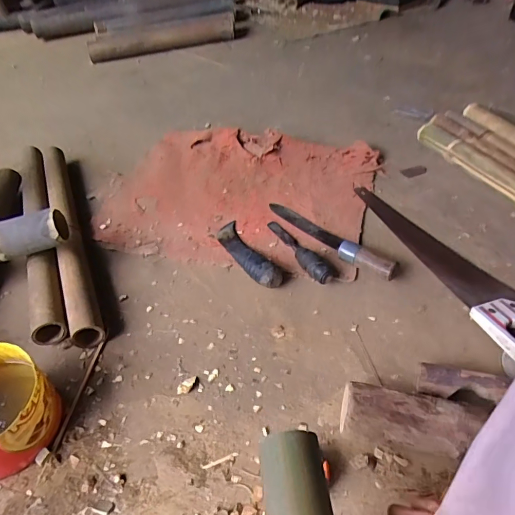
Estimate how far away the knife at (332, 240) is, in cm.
80.1
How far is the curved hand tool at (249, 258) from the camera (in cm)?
78.9
